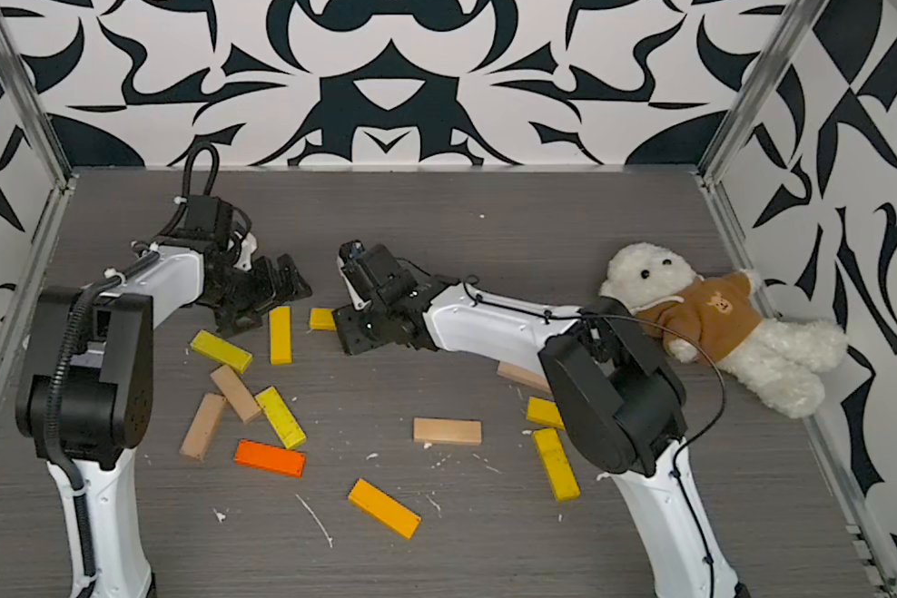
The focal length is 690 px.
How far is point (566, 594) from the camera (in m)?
0.807
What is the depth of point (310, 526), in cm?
85.4
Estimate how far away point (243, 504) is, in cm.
86.9
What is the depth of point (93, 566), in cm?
61.0
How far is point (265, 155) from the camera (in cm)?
125.7
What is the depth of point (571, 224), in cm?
126.7
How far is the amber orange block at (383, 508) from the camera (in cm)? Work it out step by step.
Edge pixels: (350, 483), (416, 533)
Actual size ≈ 9.9 cm
Apparent size = sqrt((416 - 350)^2 + (533 - 483)^2) = 83 px
Distance = focal length * actual size / apparent size = 690 * 9.9 / 83 = 82.3 cm
